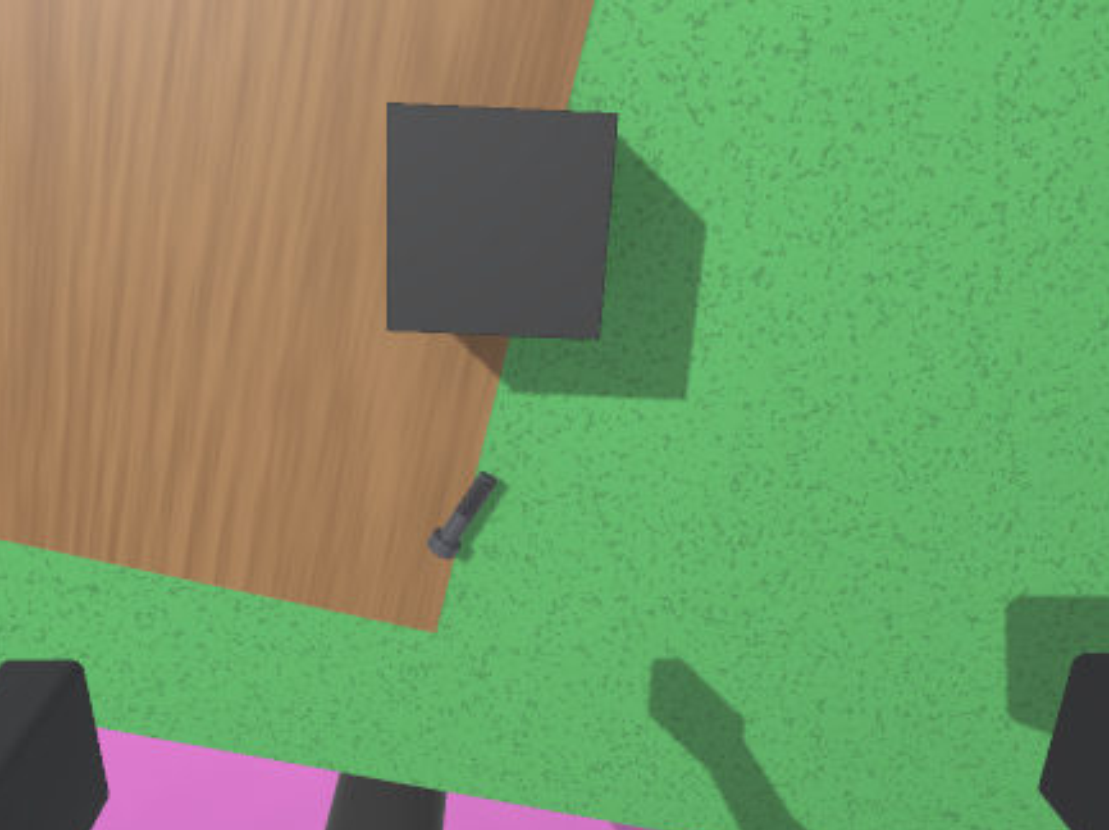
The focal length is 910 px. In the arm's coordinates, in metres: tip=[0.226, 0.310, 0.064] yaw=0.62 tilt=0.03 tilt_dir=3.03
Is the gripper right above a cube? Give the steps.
Cube: pixel (498, 219)
Where the gripper would land: (537, 367)
Offset right in the picture ≈ -0.010 m
Offset up in the picture ≈ 0.046 m
Picture right, in the arm's axes = (cos(yaw), sin(yaw)) = (cos(0.62), sin(0.62)) = (0.814, 0.581)
Picture up, in the arm's axes = (-sin(yaw), cos(yaw)) = (-0.581, 0.814)
Move = offset right × picture right + offset up × picture up = -0.010 × (0.814, 0.581) + 0.046 × (-0.581, 0.814) = (-0.035, 0.032) m
New position = tip + move = (0.226, 0.310) + (-0.035, 0.032) = (0.191, 0.342) m
Distance to move = √((-0.035)² + 0.032²) = 0.047 m
Lined up (within 0.02 m)? 0.047 ≥ 0.02, so no
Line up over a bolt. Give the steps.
Bolt: pixel (462, 518)
Where the gripper would land: (537, 367)
Offset right in the picture ≈ -0.021 m
Offset up in the picture ≈ -0.043 m
Picture right, in the arm's axes = (cos(yaw), sin(yaw)) = (cos(0.62), sin(0.62)) = (0.814, 0.581)
Picture up, in the arm's axes = (-sin(yaw), cos(yaw)) = (-0.581, 0.814)
Move = offset right × picture right + offset up × picture up = -0.021 × (0.814, 0.581) + (-0.043) × (-0.581, 0.814) = (0.008, -0.047) m
New position = tip + move = (0.226, 0.310) + (0.008, -0.047) = (0.234, 0.263) m
Distance to move = √(0.008² + (-0.047)²) = 0.048 m
Lined up before moving (within 0.02 m)? 0.048 ≥ 0.02, so no
